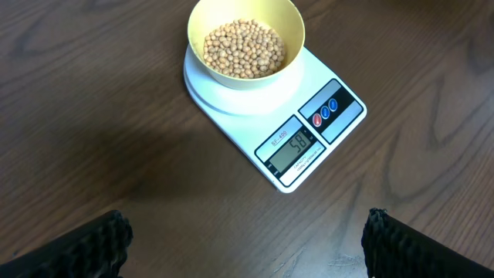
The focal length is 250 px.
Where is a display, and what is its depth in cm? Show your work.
Pixel: (296, 146)
Endpoints: (275, 167), (305, 137)
Size in the image = sqrt((305 - 275)**2 + (167 - 137)**2) = 42 px
True size ~ 5.0 cm
Depth = focal length * true size / size in the image = 250 * 5.0 / 42 = 29.8 cm
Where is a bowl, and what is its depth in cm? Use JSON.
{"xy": [275, 12], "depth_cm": 27.9}
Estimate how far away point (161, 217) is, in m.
0.273
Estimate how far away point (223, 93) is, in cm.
27.0
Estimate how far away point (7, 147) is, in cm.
28.9
